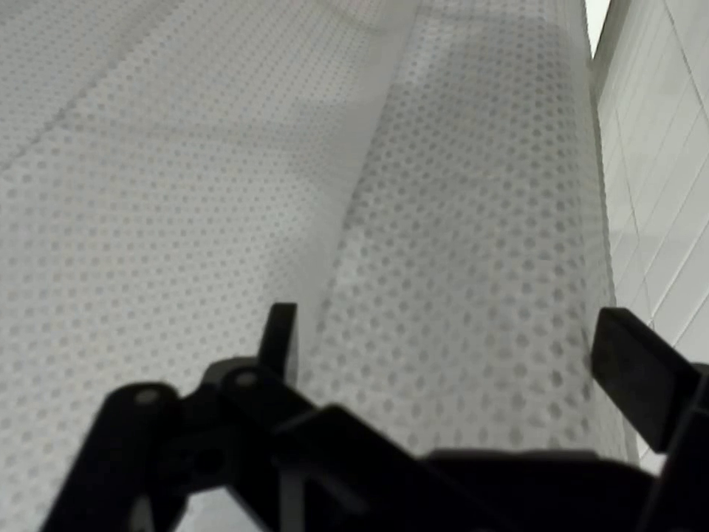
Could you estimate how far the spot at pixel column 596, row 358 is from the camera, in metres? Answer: Its depth is about 0.160 m.
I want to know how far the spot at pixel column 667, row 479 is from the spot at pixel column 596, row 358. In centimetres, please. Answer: The distance is about 8.4 cm.
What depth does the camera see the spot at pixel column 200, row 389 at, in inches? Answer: Depth: 4.6 in.
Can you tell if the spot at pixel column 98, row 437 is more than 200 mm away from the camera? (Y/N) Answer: N
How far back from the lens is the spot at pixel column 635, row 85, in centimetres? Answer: Maybe 95.5 cm.
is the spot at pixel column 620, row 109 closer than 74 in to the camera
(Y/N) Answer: Y
